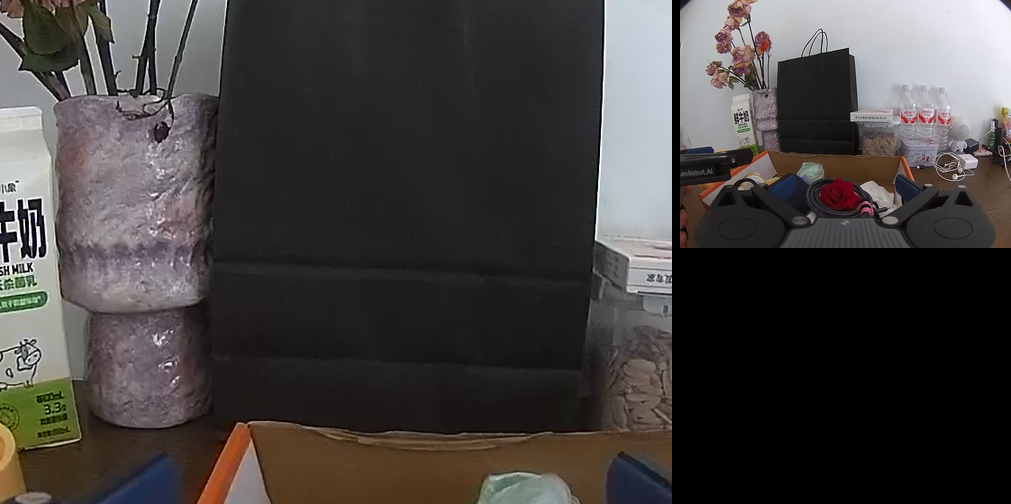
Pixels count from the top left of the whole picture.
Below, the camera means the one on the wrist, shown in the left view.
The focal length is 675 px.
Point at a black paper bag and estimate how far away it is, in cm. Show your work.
Location: (407, 195)
Edges: (218, 135), (598, 155)
Span in the image = sqrt((598 - 218)**2 + (155 - 135)**2) = 381 px
True span ~ 24.8 cm
Distance = focal length * true span / span in the image = 675 * 24.8 / 381 = 43.9 cm
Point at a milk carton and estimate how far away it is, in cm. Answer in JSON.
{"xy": [6, 276], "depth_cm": 38.7}
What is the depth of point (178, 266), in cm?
44.4
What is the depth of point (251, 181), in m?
0.433
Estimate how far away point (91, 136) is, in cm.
40.7
